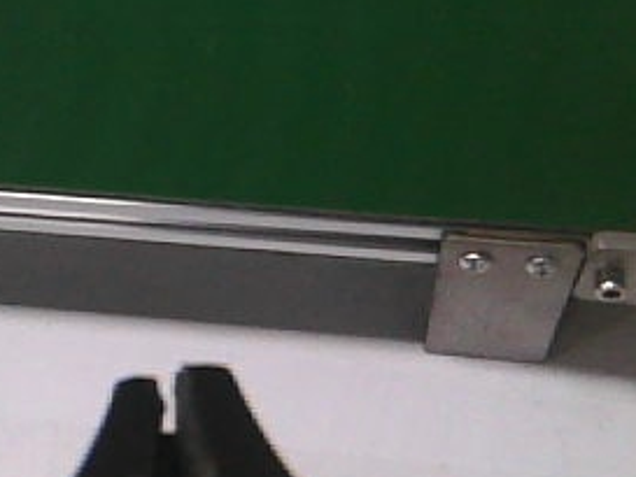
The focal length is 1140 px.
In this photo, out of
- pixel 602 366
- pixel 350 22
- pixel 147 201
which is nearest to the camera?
pixel 147 201

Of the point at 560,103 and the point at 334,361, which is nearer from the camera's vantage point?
the point at 560,103

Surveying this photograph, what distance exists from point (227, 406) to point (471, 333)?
0.764 ft

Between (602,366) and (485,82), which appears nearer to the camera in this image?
(485,82)

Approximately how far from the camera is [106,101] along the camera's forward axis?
0.304 meters

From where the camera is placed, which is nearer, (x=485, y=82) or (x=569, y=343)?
(x=485, y=82)

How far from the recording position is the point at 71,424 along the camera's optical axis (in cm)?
33.5

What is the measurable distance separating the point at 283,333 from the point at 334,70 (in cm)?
8.5

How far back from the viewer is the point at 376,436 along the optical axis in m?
0.335

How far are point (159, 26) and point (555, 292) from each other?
127 millimetres

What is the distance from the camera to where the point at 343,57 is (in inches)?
12.25

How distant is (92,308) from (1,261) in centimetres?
3.2

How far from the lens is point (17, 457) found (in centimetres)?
33.0

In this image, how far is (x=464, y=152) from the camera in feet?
0.973

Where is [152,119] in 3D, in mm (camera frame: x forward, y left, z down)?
(302, 44, -31)

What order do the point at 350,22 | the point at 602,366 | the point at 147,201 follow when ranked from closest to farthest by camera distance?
the point at 147,201, the point at 350,22, the point at 602,366

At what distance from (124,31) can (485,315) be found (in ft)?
0.413

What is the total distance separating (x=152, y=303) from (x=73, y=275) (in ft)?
0.092

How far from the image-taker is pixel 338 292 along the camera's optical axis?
0.353m

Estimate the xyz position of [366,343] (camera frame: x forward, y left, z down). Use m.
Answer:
(0.348, -0.014, 0.031)

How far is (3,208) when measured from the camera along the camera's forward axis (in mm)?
295

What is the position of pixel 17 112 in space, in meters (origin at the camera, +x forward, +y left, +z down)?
(0.302, 0.081, -0.034)

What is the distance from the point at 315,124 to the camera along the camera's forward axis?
0.987ft
